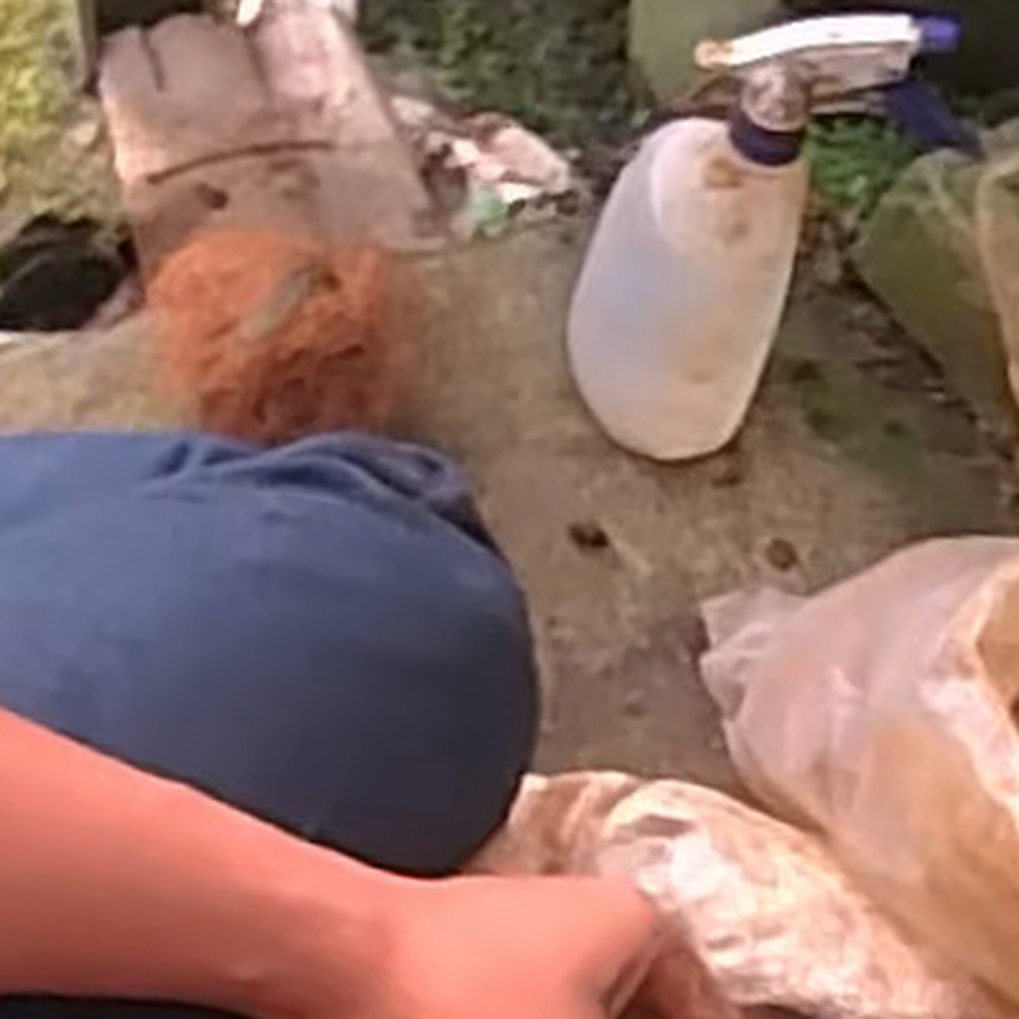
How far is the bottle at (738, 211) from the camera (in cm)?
87.7
